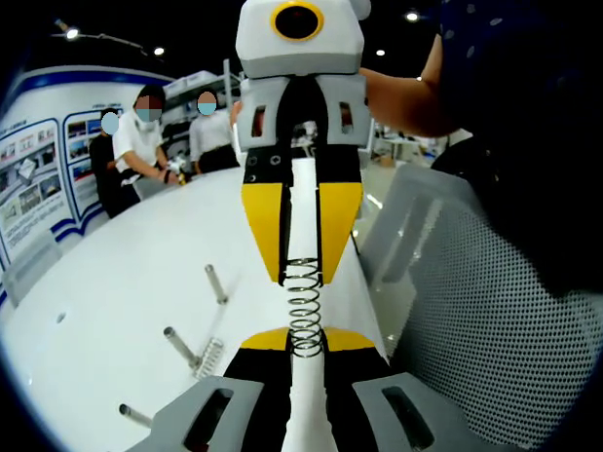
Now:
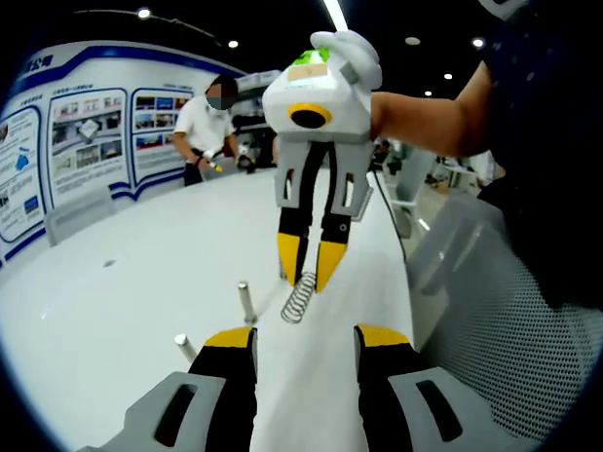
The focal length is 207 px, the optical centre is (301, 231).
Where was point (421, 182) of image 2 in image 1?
hidden
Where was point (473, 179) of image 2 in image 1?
[416, 148]
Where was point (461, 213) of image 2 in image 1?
[412, 186]
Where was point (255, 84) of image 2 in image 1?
[183, 89]
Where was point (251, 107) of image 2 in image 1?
[182, 113]
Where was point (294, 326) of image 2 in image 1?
hidden
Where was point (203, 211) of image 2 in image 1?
[139, 235]
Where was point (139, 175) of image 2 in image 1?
[81, 208]
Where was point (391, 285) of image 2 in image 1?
[345, 282]
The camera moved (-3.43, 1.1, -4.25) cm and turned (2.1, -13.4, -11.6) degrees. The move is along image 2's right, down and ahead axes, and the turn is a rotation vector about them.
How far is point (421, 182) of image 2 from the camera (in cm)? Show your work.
In image 1: hidden, so can't triangulate
Depth ≈ 92.3 cm
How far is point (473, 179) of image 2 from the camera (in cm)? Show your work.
In image 1: (416, 148)
Lens distortion: too large to triangulate
Depth ≈ 351.7 cm
